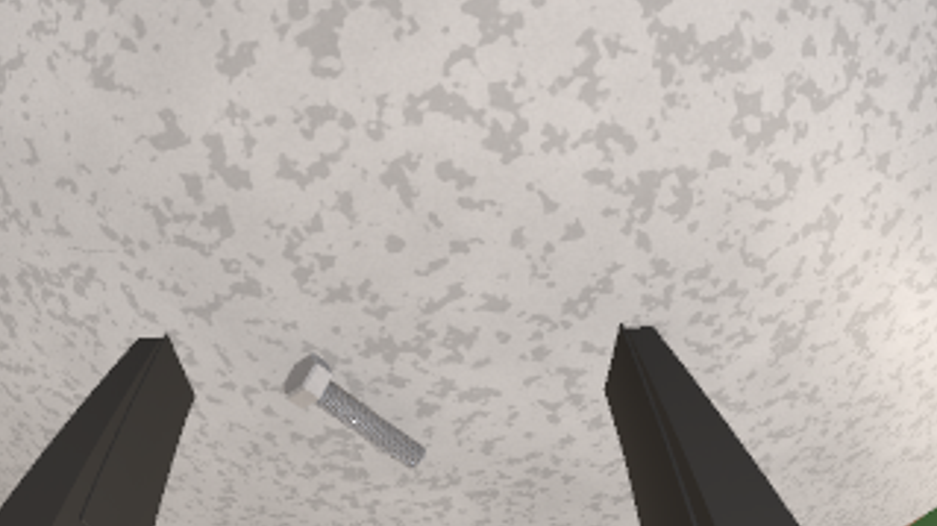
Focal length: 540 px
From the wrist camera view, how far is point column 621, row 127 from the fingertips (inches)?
2 inches.
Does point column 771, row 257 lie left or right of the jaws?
Right.
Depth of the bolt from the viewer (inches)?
4 inches.
